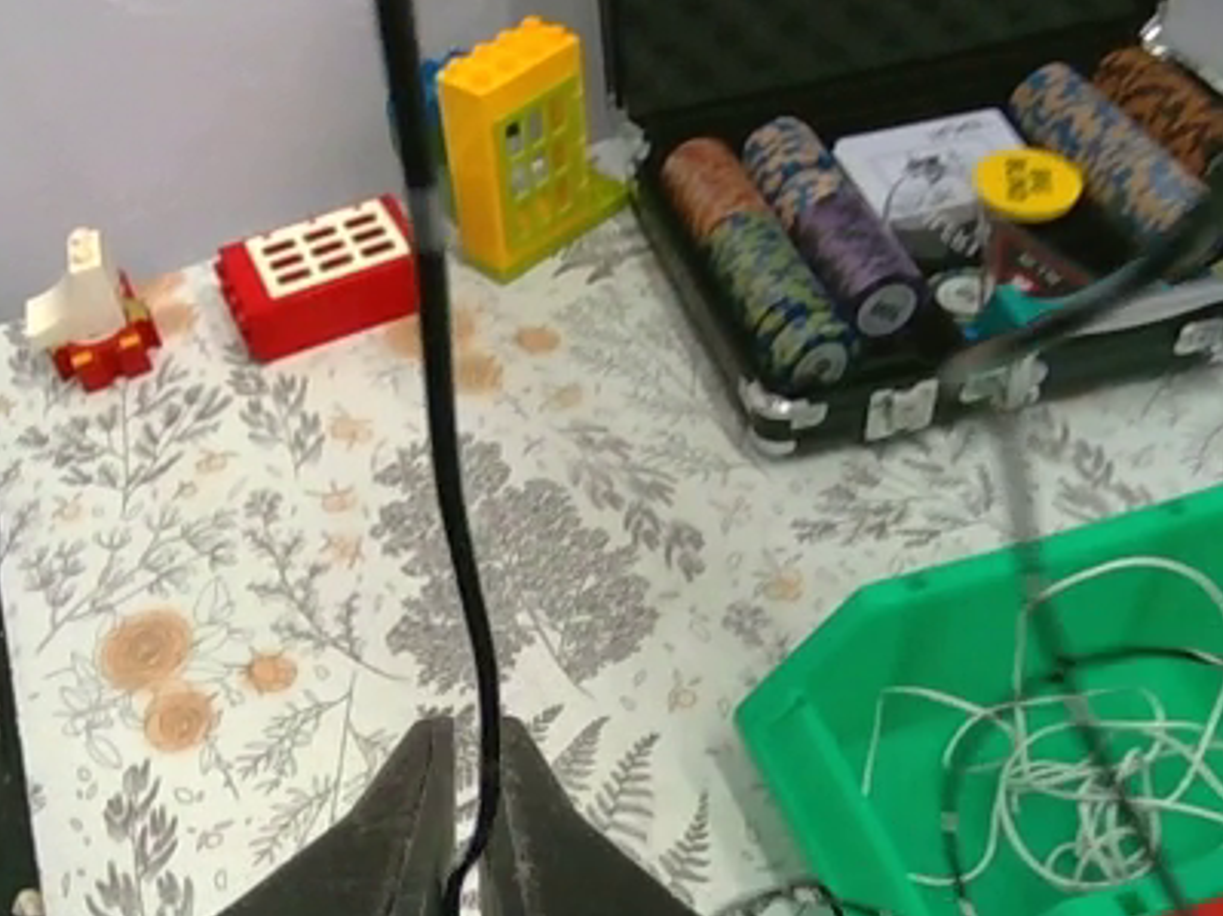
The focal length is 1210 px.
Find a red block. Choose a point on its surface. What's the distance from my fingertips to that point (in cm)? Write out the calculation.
Where the fingertips would meet: at (464, 747), depth ≈ 14.9 cm
Red block: at (323, 280), depth ≈ 58.4 cm
Forward = object depth - fingertip depth = 58.4 - 14.9 = 43.5 cm
Right of the fingertips ≈ -7.3 cm
Down from the fingertips ≈ -17.1 cm
Distance = √(forward² + right² + down²) = √(43.5² + (-7.3)² + (-17.1)²) = 47.3 cm
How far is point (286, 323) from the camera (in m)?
0.586
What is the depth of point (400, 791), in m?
0.116
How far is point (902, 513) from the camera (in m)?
0.492
